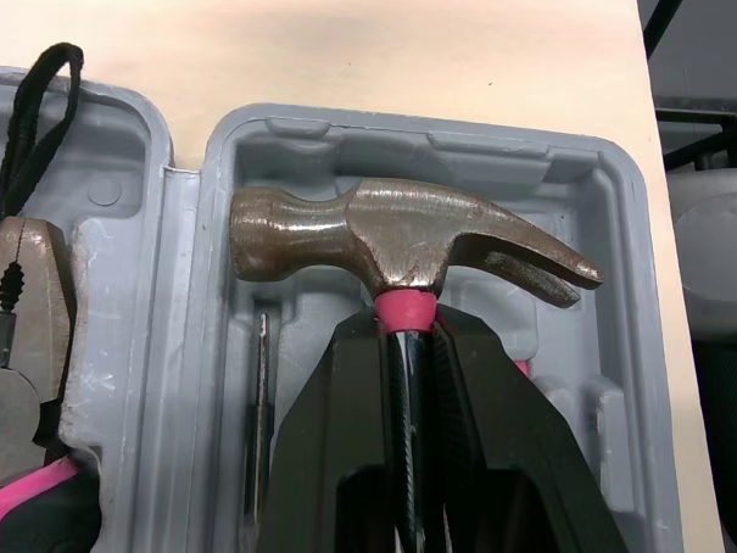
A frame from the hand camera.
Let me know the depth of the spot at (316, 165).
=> Around 12.8 centimetres.
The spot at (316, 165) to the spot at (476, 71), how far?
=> Roughly 7.0 centimetres in a straight line.
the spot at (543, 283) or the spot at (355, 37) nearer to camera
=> The closer one is the spot at (543, 283).
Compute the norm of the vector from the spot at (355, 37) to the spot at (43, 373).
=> Roughly 13.2 centimetres.
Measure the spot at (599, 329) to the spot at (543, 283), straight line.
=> Somewhere around 4.6 centimetres.
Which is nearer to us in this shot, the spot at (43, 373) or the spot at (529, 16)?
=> It's the spot at (43, 373).
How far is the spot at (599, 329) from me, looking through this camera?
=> Somewhere near 13.5 centimetres.
